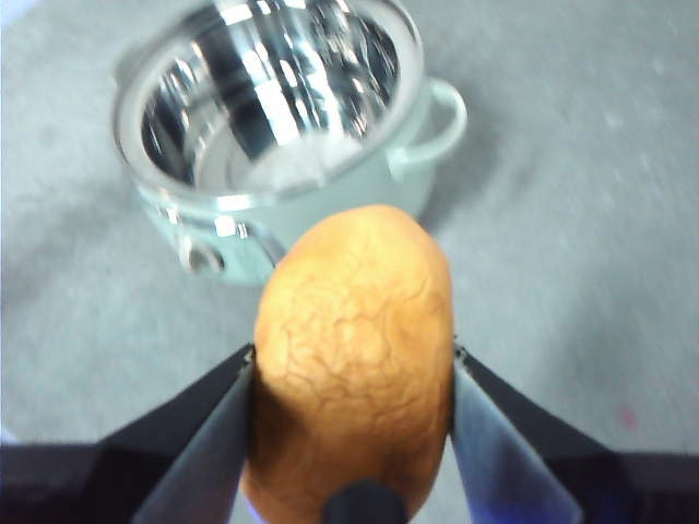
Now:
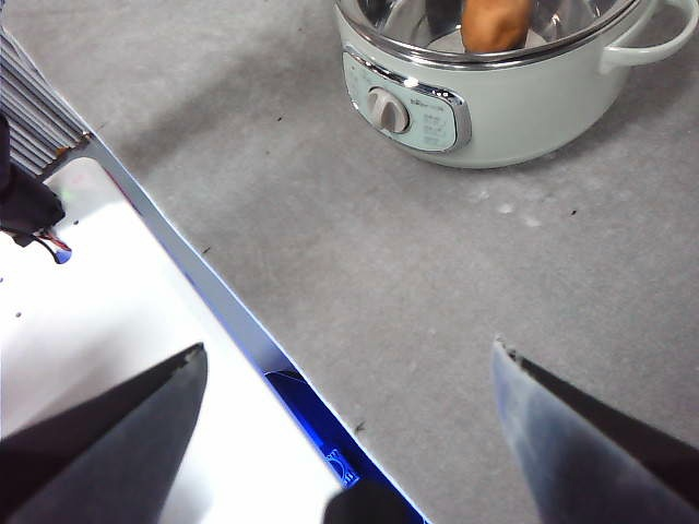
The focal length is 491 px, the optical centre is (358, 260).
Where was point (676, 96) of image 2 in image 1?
[489, 175]
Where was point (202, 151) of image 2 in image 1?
[24, 325]
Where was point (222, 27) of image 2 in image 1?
[40, 186]
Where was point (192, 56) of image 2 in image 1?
[10, 222]
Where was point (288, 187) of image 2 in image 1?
[123, 346]
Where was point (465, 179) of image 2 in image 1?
hidden
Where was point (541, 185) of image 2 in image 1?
hidden
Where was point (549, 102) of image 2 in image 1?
hidden
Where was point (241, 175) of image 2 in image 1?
[70, 344]
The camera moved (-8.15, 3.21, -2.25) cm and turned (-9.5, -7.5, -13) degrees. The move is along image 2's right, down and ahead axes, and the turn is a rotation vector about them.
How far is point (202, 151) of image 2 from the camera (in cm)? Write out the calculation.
In image 1: (24, 325)
Lens distortion: small
Without the rotation = (24, 325) rotated by (9.5, 7.5, 13) degrees = (113, 178)
Shift in x = 113 - 202 = -89 px
Pixels from centre = 113 - 358 = -245 px
Depth = (focal length × move right - pixels from centre × move ahead) / shift = (491 × (-8.15) - (-245) × (-2.25)) / (-89) = (-4001.65 - 551.25) / (-89) = -4552.9 / (-89) = 51.2 cm
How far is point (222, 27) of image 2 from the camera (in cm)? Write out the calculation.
In image 1: (40, 186)
Lens distortion: small
Without the rotation = (40, 186) rotated by (9.5, 7.5, 13) degrees = (144, 46)
Shift in x = 144 - 222 = -78 px
Pixels from centre = 144 - 358 = -214 px
Depth = (focal length × move right - pixels from centre × move ahead) / shift = (491 × (-8.15) - (-214) × (-2.25)) / (-78) = (-4001.65 - 481.5) / (-78) = -4483.15 / (-78) = 57.5 cm
